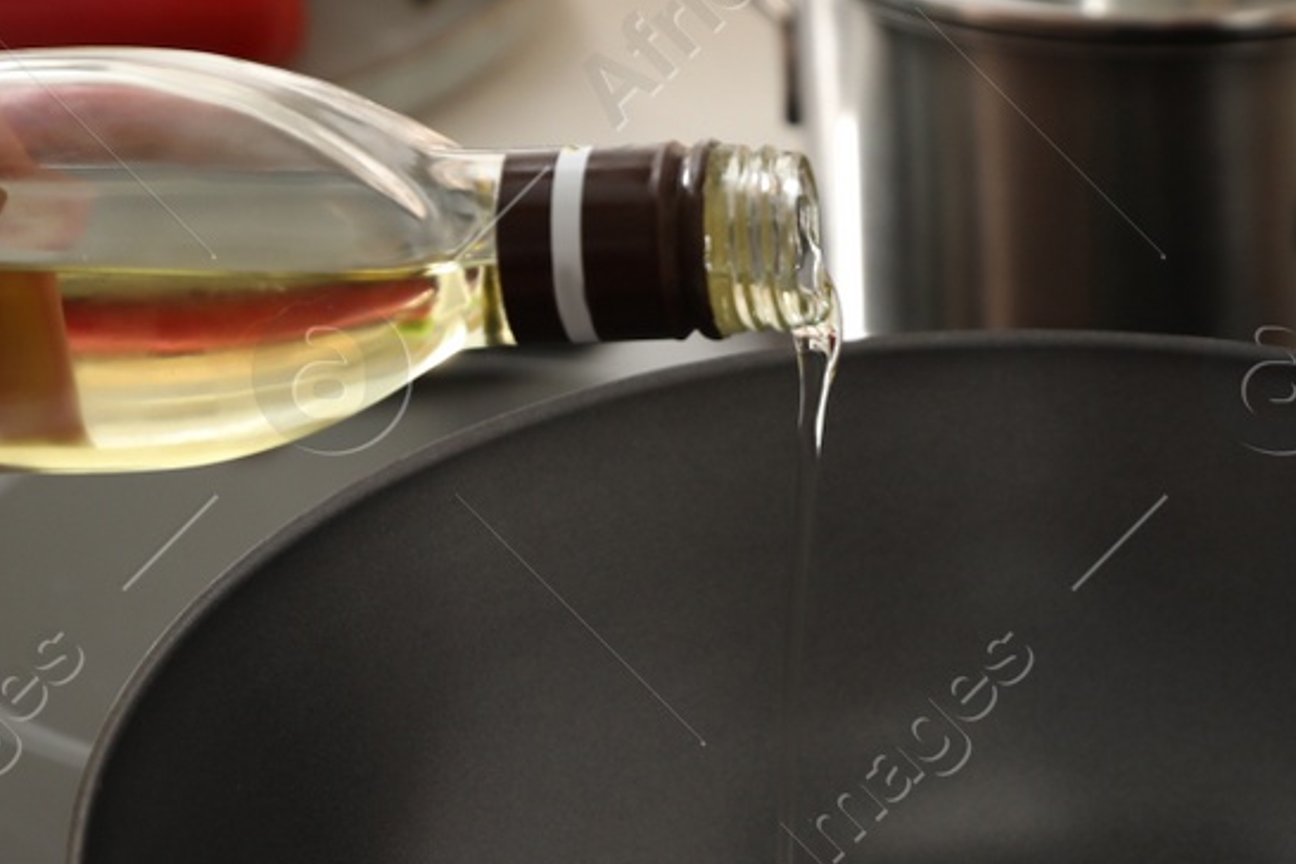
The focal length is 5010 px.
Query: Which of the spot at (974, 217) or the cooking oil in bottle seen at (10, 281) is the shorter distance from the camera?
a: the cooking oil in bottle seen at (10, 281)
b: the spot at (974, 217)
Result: a
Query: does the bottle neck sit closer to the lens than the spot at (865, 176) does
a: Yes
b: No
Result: a
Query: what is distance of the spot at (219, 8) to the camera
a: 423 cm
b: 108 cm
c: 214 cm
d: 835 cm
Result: b
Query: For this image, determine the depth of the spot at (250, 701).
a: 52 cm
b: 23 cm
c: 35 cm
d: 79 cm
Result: d
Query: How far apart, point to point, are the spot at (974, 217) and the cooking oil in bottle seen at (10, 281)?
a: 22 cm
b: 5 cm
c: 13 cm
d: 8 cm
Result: a
